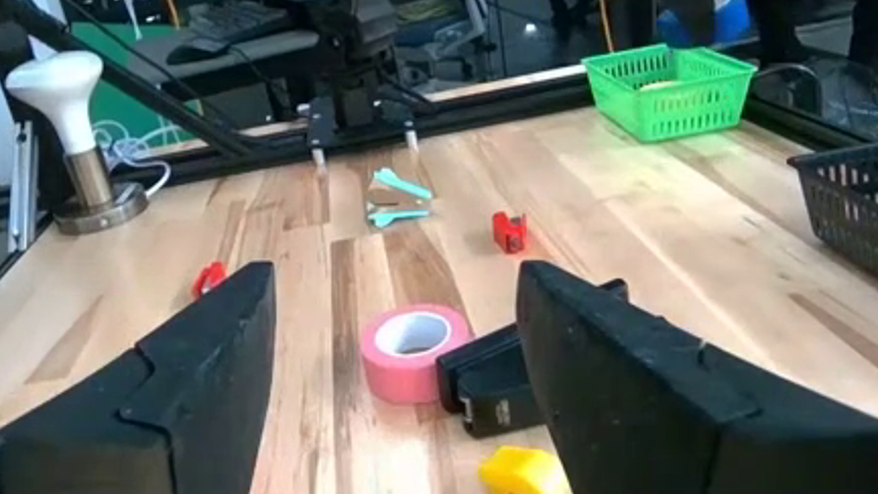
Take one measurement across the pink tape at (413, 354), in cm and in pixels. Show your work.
Actual size ≈ 6.2 cm
Opposite edges: (380, 399), (433, 305)
Apparent size = √((433 − 380)² + (399 − 305)²) = 108 px
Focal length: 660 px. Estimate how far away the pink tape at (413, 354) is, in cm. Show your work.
Depth = focal length × actual size / apparent size = 660 × 6.2 / 108 = 37.9 cm
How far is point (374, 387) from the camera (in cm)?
36.3
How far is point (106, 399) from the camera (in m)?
0.06
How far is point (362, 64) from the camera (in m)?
0.74
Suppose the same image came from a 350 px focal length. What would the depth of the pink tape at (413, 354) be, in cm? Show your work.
Depth = focal length × actual size / apparent size = 350 × 6.2 / 108 = 20.1 cm
